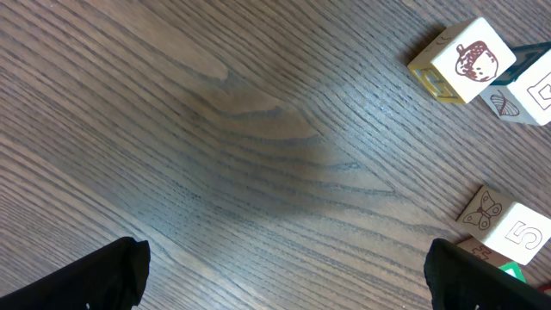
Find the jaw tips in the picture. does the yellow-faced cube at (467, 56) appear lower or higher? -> higher
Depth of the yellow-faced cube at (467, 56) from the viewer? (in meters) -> around 0.138 m
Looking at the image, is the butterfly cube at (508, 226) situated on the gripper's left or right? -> right
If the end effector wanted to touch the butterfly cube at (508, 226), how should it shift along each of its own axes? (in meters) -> 0.134 m right, then 0.034 m down, then 0.054 m forward
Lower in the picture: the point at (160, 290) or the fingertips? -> the point at (160, 290)
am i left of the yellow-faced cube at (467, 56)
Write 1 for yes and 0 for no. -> 1
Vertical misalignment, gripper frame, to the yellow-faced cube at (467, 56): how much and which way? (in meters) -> 0.056 m up
